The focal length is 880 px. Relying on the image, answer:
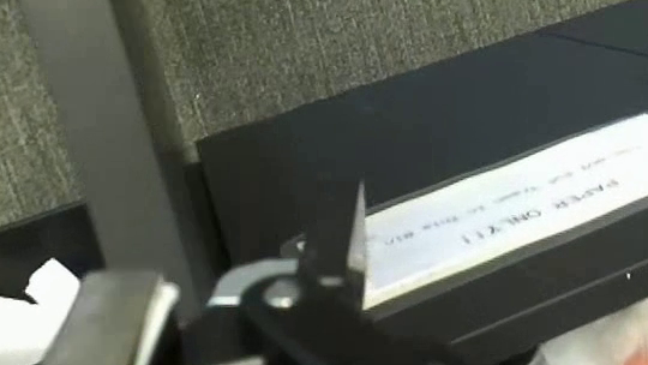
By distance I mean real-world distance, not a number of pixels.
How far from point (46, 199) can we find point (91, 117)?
91.7cm

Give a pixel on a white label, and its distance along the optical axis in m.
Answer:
(525,205), 0.530 m

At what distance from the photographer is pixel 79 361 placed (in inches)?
4.21

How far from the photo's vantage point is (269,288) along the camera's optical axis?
11.9 centimetres

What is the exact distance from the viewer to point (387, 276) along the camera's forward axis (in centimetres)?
49.0

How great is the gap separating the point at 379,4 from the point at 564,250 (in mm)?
699

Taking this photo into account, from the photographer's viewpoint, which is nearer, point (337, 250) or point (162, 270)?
point (337, 250)

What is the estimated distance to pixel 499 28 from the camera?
3.776 feet

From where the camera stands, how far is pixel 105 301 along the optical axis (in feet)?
0.384

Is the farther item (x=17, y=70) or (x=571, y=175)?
(x=17, y=70)

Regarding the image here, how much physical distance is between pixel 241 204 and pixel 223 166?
13.5 cm

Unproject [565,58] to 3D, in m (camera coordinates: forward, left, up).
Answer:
(0.867, -0.246, 0.126)

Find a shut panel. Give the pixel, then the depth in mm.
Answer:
(453,121), 756 mm

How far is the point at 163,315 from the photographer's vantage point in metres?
0.115

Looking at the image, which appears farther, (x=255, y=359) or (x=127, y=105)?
(x=127, y=105)

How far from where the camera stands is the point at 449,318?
425 millimetres

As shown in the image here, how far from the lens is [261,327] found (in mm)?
112

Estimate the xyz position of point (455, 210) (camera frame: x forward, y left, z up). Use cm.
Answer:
(55.4, -8.3, -1.8)

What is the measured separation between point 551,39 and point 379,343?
927mm
